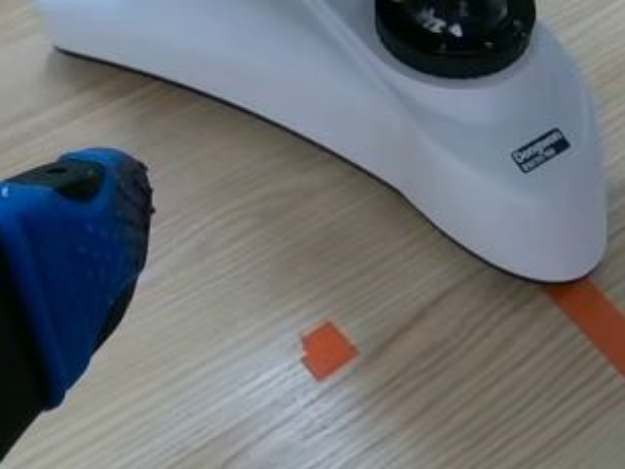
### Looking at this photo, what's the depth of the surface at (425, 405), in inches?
12.0

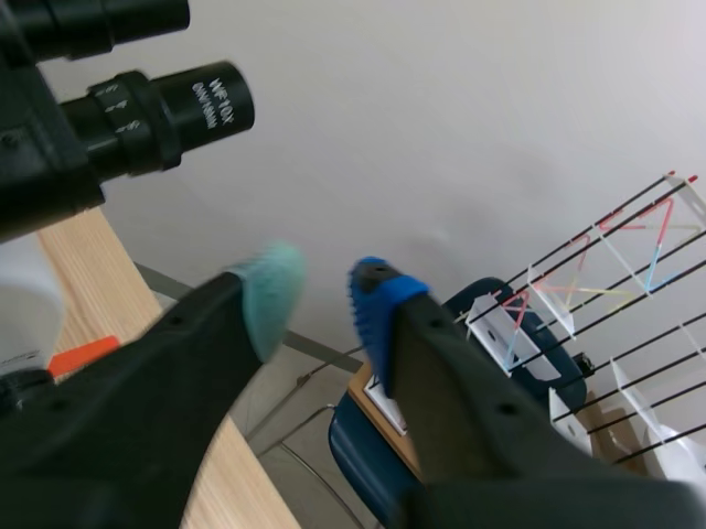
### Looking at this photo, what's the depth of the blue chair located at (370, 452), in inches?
40.2

